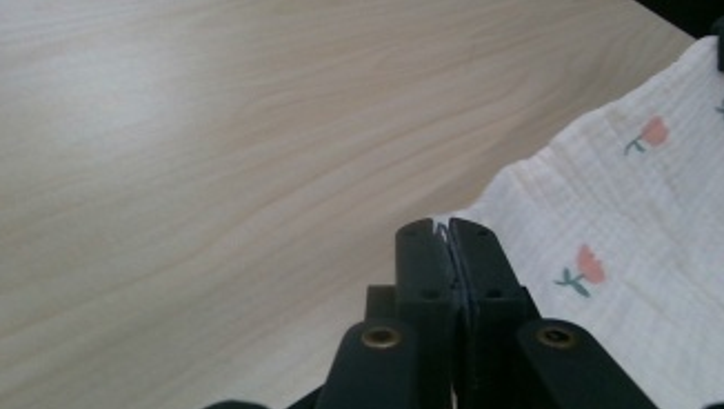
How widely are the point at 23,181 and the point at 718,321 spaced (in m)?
0.30

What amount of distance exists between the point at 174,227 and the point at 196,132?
53 millimetres

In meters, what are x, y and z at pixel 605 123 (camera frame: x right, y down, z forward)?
(0.119, -0.040, 0.229)

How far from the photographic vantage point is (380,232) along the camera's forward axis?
0.20 m

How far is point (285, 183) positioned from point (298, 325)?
0.07m

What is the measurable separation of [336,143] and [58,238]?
119mm

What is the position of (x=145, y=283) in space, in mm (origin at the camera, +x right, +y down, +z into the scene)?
(-72, 26, 165)

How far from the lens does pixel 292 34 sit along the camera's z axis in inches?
11.34

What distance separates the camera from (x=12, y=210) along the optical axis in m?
0.17

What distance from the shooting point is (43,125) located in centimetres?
19.9

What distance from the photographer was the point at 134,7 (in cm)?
26.7

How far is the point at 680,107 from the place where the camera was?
238 mm

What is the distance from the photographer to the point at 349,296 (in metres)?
0.18

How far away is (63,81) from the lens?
0.716 feet

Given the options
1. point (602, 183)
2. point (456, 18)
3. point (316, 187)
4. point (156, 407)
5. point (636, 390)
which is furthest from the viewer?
point (456, 18)

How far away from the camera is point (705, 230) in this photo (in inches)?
9.63

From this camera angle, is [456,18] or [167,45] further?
[456,18]

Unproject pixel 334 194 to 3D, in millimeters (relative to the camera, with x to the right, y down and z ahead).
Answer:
(-12, -4, 212)

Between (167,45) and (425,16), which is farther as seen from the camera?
(425,16)

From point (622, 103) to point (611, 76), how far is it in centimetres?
15.8

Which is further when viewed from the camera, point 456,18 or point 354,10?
point 456,18

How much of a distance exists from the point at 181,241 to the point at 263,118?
7.9 cm

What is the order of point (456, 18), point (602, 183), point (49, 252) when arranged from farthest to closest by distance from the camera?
point (456, 18) > point (602, 183) > point (49, 252)
